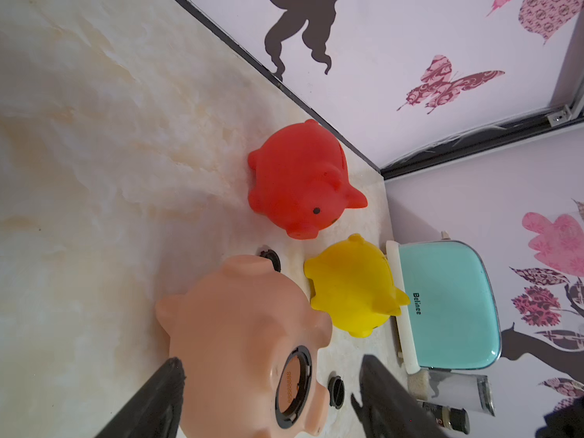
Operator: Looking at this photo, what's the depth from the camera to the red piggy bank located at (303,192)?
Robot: 252 millimeters
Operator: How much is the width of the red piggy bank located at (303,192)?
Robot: 112 millimeters
